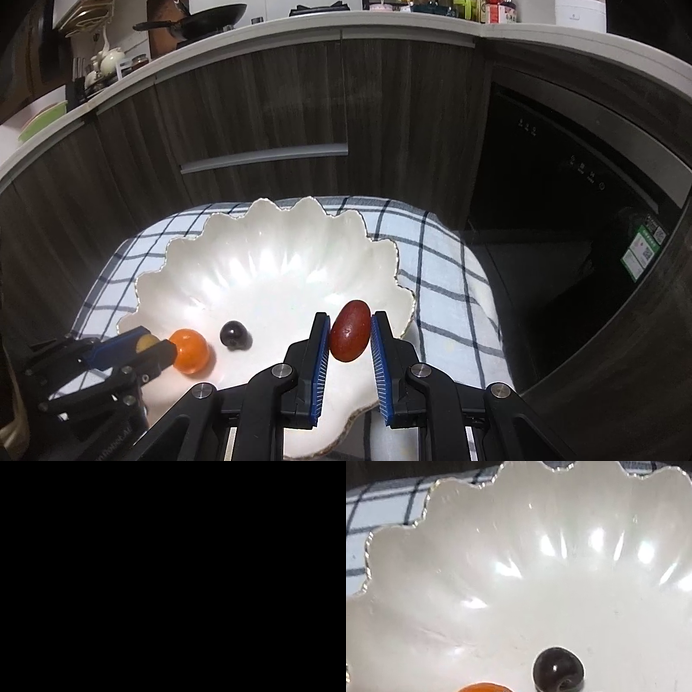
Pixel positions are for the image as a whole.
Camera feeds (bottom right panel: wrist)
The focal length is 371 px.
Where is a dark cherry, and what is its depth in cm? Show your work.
Position in the image: (557, 673)
Edges: (533, 678), (582, 665)
Span in pixels = sqrt((582 - 533)^2 + (678 - 665)^2) = 51 px
Physical span ≈ 2.8 cm
Depth = focal length * physical span / span in pixels = 371 * 2.8 / 51 = 20.4 cm
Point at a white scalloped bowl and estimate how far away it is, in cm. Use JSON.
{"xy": [613, 574], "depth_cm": 27.4}
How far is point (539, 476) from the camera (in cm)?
26.8
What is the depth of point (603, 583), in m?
0.271
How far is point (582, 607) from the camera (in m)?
0.257
